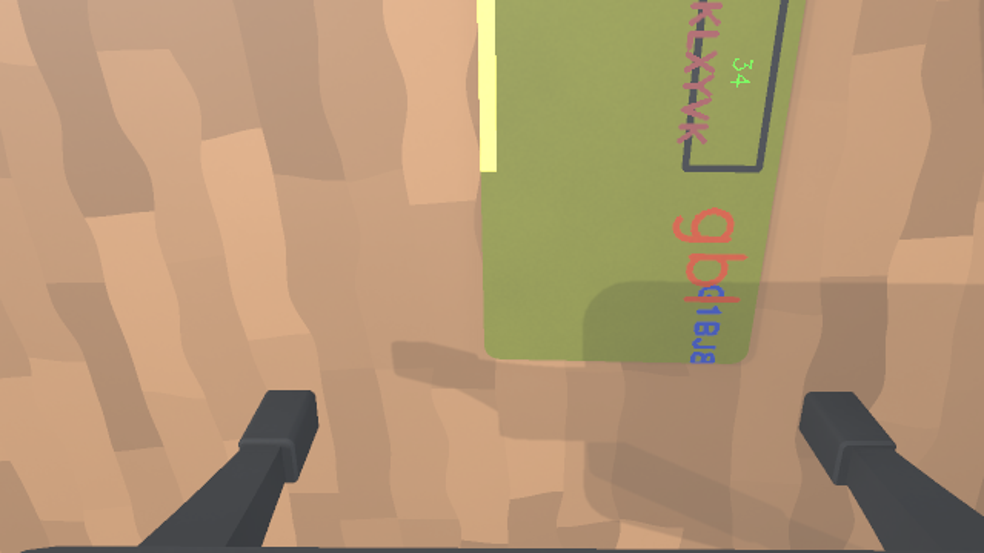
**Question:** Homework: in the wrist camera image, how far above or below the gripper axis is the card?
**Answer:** 3.7cm up

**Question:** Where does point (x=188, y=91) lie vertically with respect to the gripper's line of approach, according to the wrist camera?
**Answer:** 5.1cm up

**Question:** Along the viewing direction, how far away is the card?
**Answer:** 13.8cm

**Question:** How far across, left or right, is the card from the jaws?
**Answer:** 1.3cm right

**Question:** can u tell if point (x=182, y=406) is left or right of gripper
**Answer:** left

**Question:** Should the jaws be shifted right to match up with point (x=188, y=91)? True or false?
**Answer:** false

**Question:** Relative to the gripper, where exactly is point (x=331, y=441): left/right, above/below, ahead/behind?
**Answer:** 4.9cm left, 2.8cm down, 2.9cm forward

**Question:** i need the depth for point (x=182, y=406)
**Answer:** 16.9cm

